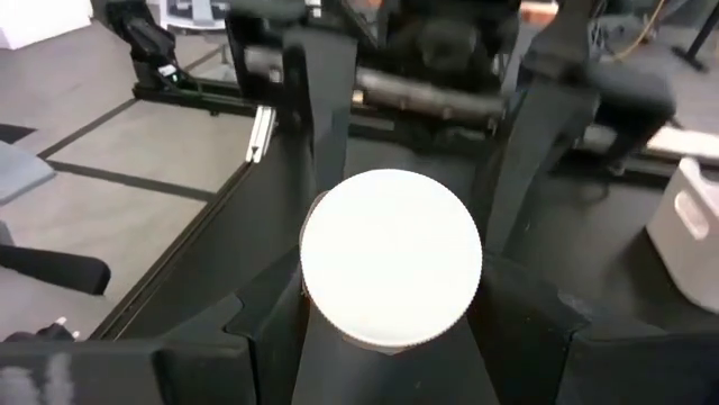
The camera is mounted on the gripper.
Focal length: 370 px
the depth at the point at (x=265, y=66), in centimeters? 17 centimeters
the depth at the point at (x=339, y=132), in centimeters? 13 centimeters
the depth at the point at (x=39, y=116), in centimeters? 218 centimeters
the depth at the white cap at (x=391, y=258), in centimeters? 9 centimeters
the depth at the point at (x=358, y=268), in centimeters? 9 centimeters
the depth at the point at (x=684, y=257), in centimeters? 35 centimeters
